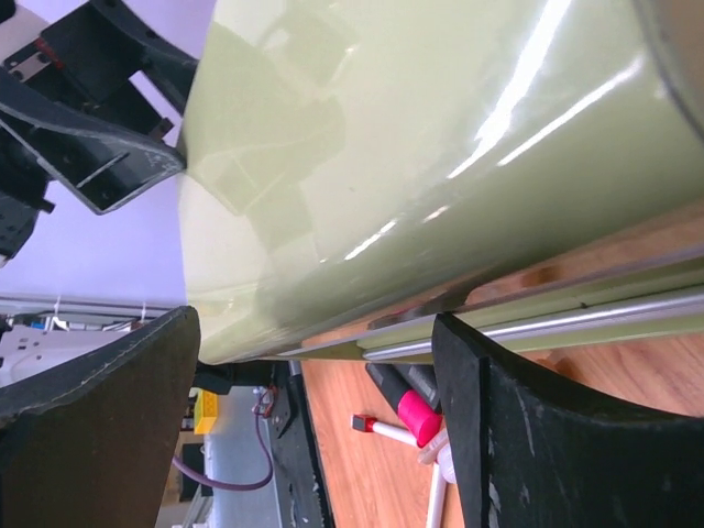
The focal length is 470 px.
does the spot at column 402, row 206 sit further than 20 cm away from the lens No
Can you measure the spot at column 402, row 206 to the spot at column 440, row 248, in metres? 0.012 m
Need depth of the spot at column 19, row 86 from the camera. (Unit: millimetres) 255 mm
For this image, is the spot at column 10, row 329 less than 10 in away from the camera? No
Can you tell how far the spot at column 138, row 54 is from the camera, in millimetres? 312 mm
